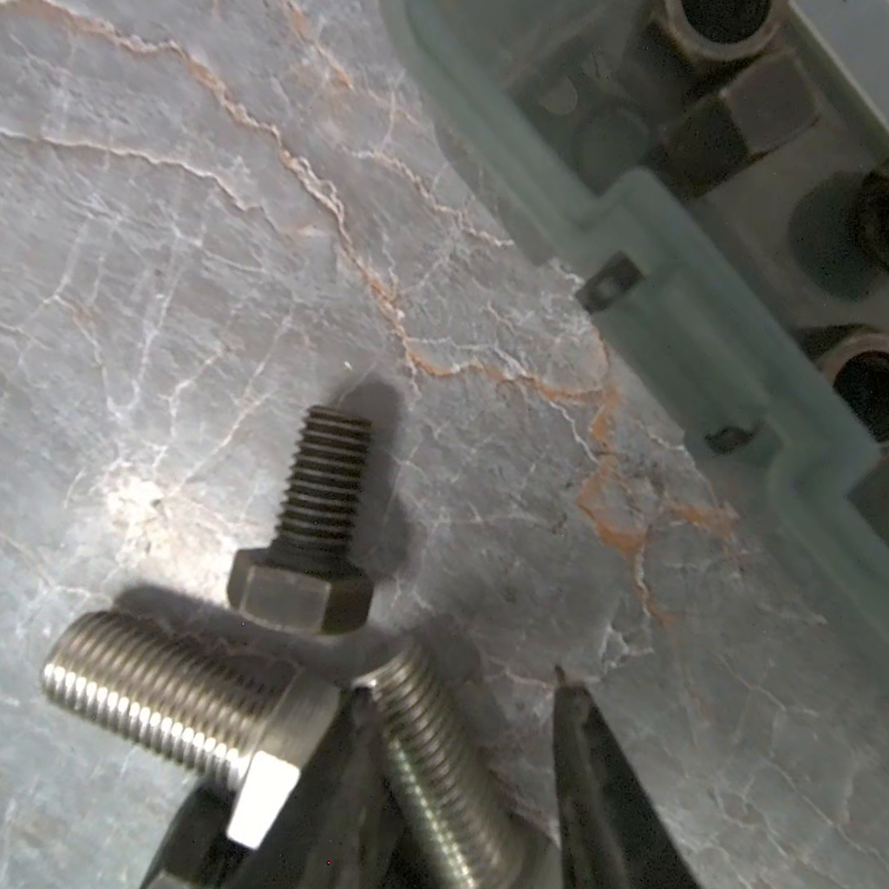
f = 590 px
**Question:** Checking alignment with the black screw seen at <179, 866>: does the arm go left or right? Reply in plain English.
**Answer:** Left, that's it.

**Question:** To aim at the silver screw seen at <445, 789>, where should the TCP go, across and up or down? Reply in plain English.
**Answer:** The move is 0.2 centimetres to the left and 1.3 centimetres down.

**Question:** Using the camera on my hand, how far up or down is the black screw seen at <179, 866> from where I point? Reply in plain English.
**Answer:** Jog 2.3 centimetres down.

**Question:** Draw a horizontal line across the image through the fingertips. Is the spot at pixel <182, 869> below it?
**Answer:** Yes.

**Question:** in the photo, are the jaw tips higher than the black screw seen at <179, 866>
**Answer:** Yes.

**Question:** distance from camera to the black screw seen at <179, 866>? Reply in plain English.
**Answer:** It's about 9.9 centimetres away.

